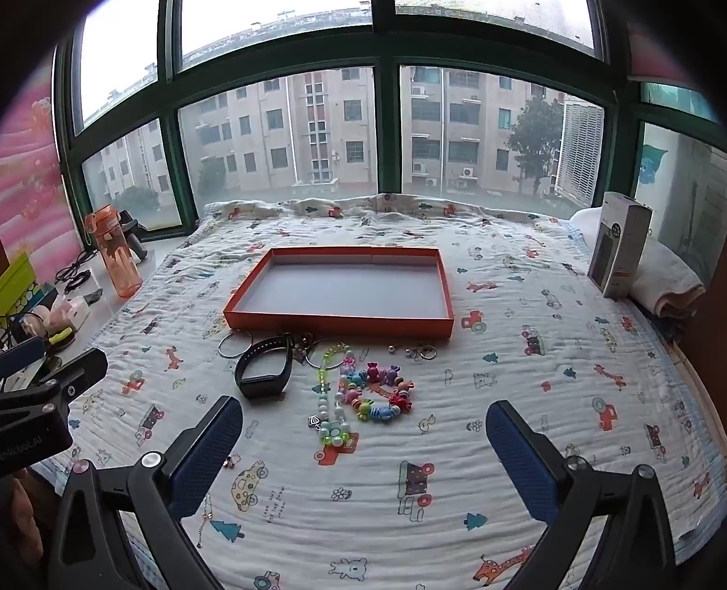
Operator: The spot at pixel <309, 498> from the spot at pixel <306, 367>, distance, in centimetres? Number only.
Robot: 15.2
Operator: How far away does the spot at pixel <309, 498> sit from the point where this was shot, in centimetres? Number only.
Robot: 19.1
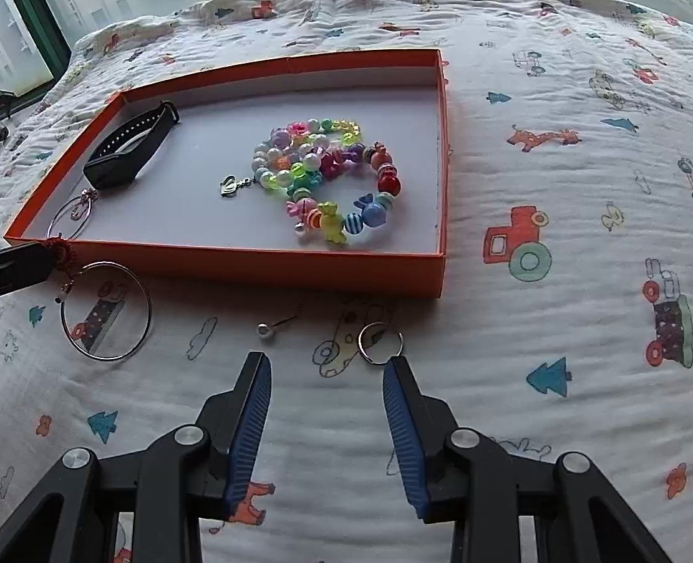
Operator: The spot at pixel <85, 324> from the spot at pixel <514, 230>, distance, in centimetres? Number only.
Robot: 23.5
Operator: How far away does the spot at pixel <359, 88> sit from the point where this was shot, in centimetres? Number only.
Robot: 26.4
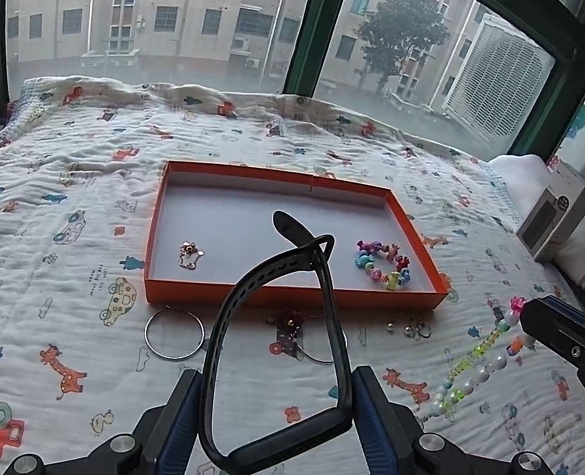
Operator: The spot at pixel <112, 216> from the spot at pixel <122, 105>, distance, in centimetres? Number only.
Robot: 28.7
Operator: How far away does the spot at pixel <122, 105> sit from the point where this was shot, in centimetres? Number only.
Robot: 51.9
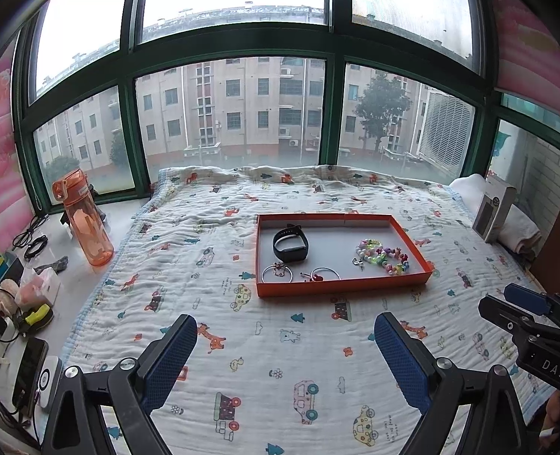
Operator: The spot at pixel <413, 302> from the spot at pixel <185, 173>, distance, in centimetres? Number only.
Robot: 65.8
Operator: How far away does the spot at pixel <416, 209> sit from the point where this was shot, in centimetres? Number only.
Robot: 56.6
